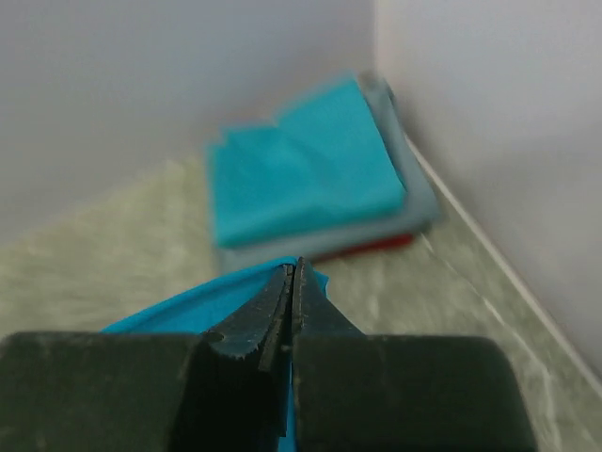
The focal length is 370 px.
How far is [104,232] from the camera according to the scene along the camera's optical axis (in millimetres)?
596

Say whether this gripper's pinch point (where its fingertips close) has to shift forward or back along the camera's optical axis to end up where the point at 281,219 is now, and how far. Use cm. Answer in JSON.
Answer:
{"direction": "forward", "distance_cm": 28.9}

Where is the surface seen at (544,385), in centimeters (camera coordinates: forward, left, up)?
(39.2, -25.2, -17.3)

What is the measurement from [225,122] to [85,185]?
23.2 centimetres

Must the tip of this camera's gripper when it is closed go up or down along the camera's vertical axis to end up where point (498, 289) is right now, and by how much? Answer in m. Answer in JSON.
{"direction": "down", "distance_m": 0.061}

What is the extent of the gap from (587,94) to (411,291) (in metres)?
0.278

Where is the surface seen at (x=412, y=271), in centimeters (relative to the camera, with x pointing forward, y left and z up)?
(47.8, -13.4, -6.1)

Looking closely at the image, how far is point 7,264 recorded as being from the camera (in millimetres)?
598

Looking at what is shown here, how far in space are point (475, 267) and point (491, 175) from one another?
0.119 m

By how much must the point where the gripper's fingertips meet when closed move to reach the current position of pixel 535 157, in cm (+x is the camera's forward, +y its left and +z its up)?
(19.3, -21.7, 8.0)

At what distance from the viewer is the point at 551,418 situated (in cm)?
37.6

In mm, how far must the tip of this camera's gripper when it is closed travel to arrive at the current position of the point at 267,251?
310

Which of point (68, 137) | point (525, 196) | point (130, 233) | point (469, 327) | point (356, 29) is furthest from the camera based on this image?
point (130, 233)

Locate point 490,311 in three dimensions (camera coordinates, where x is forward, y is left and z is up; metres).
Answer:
(0.438, -0.217, -0.104)

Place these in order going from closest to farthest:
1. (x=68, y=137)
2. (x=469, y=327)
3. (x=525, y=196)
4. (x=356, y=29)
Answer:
(x=525, y=196)
(x=469, y=327)
(x=68, y=137)
(x=356, y=29)

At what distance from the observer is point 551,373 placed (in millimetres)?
396

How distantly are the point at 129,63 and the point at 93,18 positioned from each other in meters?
0.059

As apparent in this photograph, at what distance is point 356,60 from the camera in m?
0.569

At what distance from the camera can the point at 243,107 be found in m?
0.559

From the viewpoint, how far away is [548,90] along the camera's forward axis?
11.73 inches

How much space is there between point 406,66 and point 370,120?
0.099m

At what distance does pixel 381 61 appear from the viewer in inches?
23.02

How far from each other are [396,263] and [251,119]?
312mm

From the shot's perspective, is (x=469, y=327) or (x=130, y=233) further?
(x=130, y=233)

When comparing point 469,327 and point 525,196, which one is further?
point 469,327

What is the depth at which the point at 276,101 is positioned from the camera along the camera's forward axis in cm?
57.2
